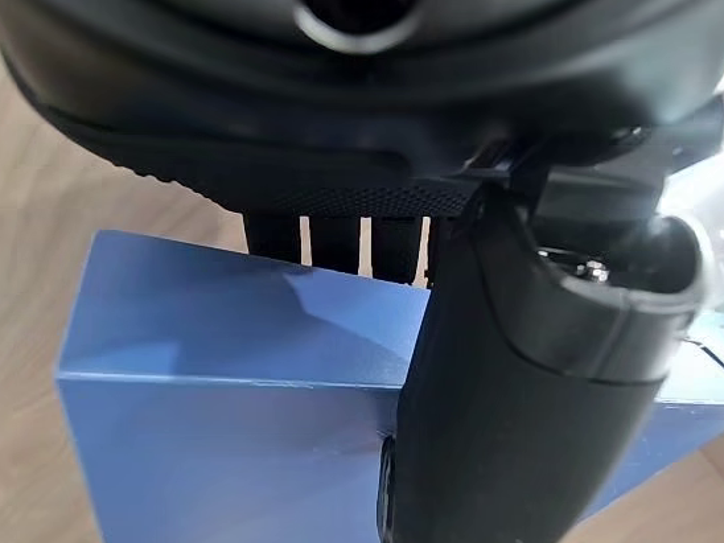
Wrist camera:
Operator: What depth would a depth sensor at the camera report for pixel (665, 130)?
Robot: 5.2 centimetres
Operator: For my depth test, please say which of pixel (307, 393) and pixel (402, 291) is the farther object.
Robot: pixel (402, 291)
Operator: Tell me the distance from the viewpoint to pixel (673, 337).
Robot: 5.2 centimetres
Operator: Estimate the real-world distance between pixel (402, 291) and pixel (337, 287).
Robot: 1.9 centimetres
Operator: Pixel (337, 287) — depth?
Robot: 11.1 centimetres
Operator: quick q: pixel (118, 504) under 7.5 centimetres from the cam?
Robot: no
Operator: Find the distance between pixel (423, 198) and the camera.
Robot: 9.1 centimetres
